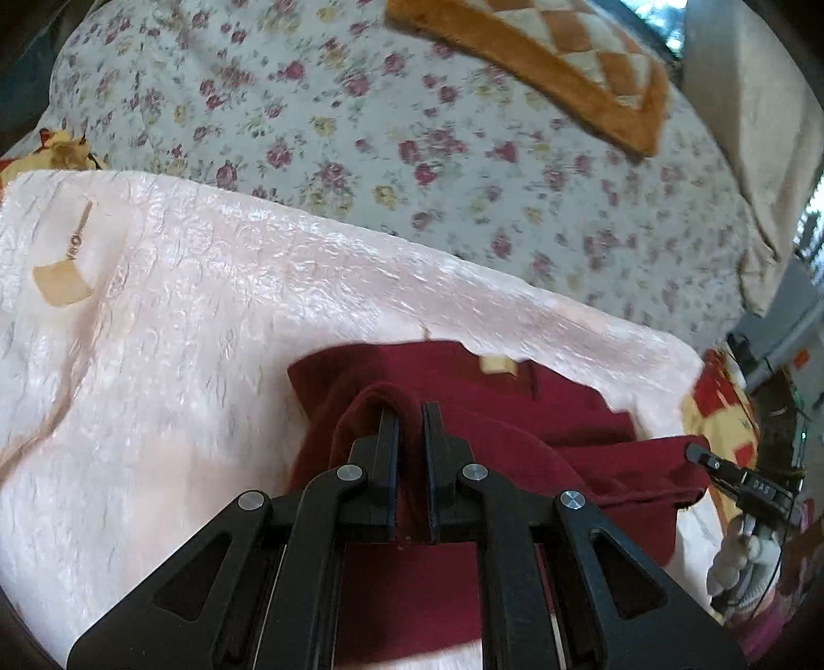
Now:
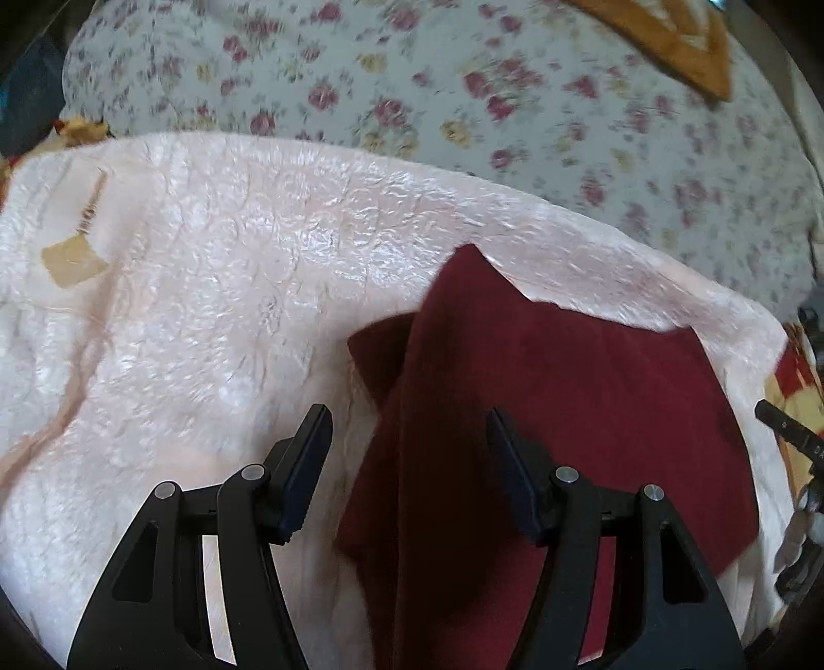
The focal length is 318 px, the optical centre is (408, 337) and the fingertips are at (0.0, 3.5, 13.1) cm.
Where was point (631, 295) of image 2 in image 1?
[531, 333]
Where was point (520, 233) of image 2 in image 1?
[430, 284]
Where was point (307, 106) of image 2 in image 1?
[265, 163]
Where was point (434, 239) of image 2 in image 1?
[359, 288]
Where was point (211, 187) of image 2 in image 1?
[182, 231]
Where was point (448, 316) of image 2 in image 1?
[369, 350]
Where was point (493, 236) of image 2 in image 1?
[407, 286]
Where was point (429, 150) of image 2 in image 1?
[361, 211]
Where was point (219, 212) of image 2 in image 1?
[187, 254]
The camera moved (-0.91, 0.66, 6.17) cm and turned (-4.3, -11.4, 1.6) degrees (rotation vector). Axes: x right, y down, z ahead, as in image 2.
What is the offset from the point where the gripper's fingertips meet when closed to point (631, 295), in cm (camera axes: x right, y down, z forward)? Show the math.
Same point in image 1: (531, 333)
Lens distortion: too large to triangulate
Depth by eye ≈ 25.5 cm
Right of the camera ≈ 22.0 cm
Down from the camera ≈ -4.2 cm
From the fingertips = (right, down, depth) - fingertips = (22.0, -4.2, 25.5) - (0.0, 3.5, 13.1) = (22.0, -7.7, 12.4) cm
Between the fingers? no
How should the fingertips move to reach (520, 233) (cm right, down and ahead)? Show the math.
Same point in image 1: (430, 284)
Lens distortion: too large to triangulate
Depth by eye ≈ 23.0 cm
Right of the camera ≈ 8.9 cm
Down from the camera ≈ -8.2 cm
From the fingertips = (right, down, depth) - fingertips = (8.9, -8.2, 23.0) - (0.0, 3.5, 13.1) = (8.9, -11.7, 9.9) cm
Between the fingers? no
